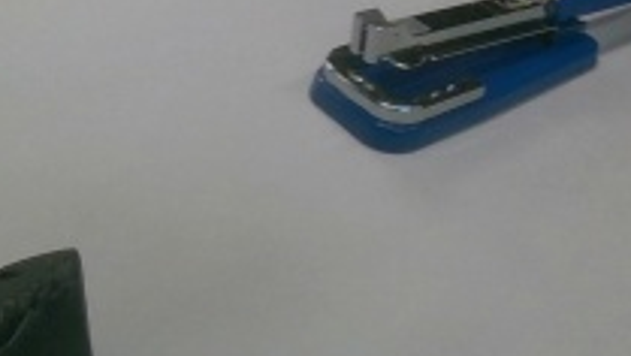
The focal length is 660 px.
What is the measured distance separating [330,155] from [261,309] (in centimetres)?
7.7

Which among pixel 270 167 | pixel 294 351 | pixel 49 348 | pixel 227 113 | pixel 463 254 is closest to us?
pixel 49 348

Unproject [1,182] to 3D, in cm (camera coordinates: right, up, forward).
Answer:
(-10.7, -0.2, 22.3)

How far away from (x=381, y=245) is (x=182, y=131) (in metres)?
0.092

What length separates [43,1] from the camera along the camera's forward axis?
12.85 inches

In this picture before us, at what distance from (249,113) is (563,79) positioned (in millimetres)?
139

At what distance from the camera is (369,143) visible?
0.248 metres

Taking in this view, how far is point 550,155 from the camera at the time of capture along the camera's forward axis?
0.253 meters

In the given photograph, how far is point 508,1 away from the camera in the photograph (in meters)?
0.283

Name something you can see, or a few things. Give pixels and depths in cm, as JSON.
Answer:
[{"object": "stapler", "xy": [502, 49], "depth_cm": 28.1}]

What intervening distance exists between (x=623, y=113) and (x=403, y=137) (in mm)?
104

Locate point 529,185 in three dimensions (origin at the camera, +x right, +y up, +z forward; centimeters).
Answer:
(7.7, -0.3, 23.8)

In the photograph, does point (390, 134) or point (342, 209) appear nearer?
point (342, 209)

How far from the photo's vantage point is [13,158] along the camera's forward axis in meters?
0.232

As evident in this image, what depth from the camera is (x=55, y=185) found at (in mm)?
223

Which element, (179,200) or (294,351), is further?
(179,200)

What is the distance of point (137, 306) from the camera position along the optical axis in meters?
0.185

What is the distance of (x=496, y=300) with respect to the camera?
195 mm
